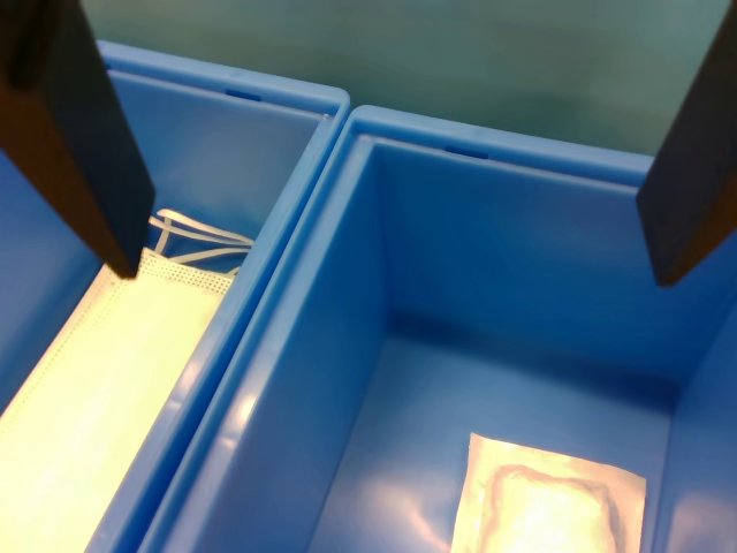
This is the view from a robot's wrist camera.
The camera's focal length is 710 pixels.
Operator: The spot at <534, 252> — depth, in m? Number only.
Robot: 0.267
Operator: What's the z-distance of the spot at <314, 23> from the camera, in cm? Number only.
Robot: 41.7
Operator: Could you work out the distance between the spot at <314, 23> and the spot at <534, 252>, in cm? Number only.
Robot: 22.5
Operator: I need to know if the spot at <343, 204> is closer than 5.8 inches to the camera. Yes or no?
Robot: No
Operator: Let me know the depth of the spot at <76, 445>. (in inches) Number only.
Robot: 12.2
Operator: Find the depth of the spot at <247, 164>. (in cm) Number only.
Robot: 29.7
